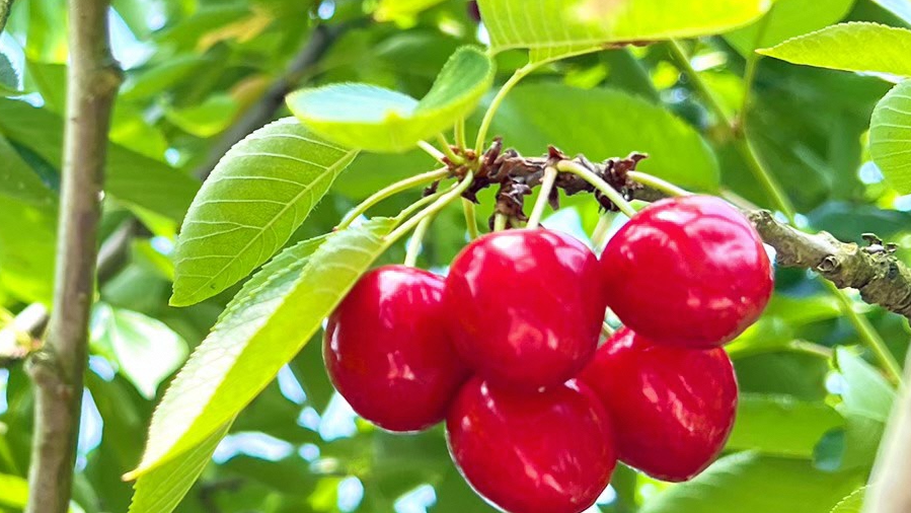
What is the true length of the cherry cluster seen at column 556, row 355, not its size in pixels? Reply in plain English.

About 6.0 centimetres.

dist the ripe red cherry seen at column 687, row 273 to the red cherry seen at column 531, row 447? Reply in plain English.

That's roughly 3.4 centimetres.

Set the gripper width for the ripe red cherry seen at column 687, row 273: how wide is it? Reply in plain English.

2.2 centimetres

